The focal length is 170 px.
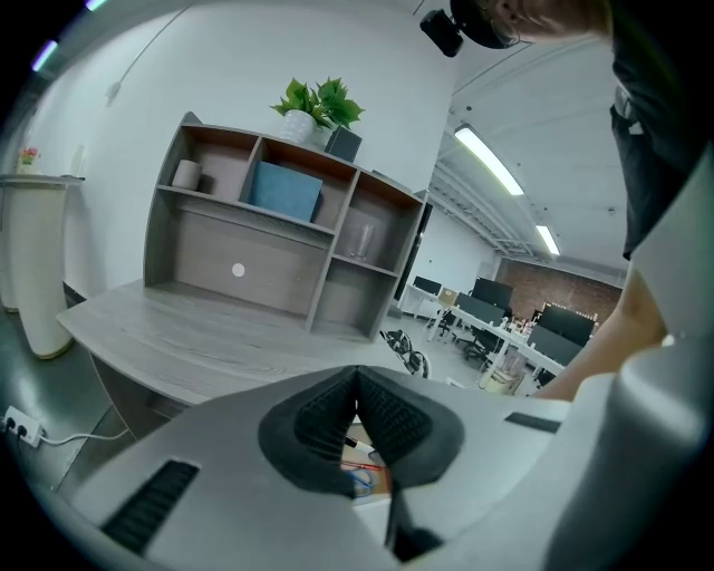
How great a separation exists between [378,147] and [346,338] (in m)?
0.750

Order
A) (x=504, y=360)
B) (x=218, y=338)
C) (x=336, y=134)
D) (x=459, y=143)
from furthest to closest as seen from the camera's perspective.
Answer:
(x=504, y=360) → (x=459, y=143) → (x=336, y=134) → (x=218, y=338)

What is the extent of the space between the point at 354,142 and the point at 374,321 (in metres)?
0.647

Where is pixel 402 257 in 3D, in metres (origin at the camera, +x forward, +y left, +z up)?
(0.585, -0.170, 0.099)

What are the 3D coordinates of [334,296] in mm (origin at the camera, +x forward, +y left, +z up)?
(672, 83, -46)

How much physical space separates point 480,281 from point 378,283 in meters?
2.394

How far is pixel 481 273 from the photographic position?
4196mm

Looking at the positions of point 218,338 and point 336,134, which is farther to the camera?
point 336,134

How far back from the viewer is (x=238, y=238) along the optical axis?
0.523 m

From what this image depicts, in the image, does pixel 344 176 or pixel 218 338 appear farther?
pixel 344 176

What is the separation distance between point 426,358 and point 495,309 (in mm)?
1369

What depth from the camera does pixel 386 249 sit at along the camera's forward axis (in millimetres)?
675

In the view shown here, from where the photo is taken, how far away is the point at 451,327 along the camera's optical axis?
3.060m

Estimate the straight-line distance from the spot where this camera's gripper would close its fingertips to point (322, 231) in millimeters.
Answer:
441

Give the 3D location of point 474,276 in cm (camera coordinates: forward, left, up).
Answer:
(414.8, -337.4, 24.4)

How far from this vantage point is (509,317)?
2.016m

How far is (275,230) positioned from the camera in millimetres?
541

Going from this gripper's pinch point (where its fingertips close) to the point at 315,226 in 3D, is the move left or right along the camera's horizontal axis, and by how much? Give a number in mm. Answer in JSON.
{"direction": "left", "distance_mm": 122}

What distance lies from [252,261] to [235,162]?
14.74 inches

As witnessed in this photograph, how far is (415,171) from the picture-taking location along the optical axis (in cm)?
61.8

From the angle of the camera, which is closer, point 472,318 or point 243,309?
point 243,309

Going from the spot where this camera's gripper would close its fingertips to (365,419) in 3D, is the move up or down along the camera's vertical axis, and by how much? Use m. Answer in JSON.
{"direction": "down", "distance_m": 0.035}

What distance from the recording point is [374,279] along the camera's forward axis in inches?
27.46

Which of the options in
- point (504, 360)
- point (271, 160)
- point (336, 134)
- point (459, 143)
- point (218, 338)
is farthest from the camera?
point (504, 360)

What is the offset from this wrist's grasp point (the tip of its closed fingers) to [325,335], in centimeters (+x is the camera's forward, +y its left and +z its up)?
(45.3, 11.0, -12.1)

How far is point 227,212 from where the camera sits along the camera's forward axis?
0.473 m

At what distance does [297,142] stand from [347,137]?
157 mm
